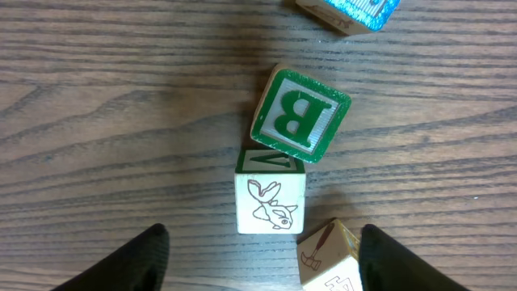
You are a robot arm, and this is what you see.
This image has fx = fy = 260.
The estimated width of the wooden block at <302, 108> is 3 cm.
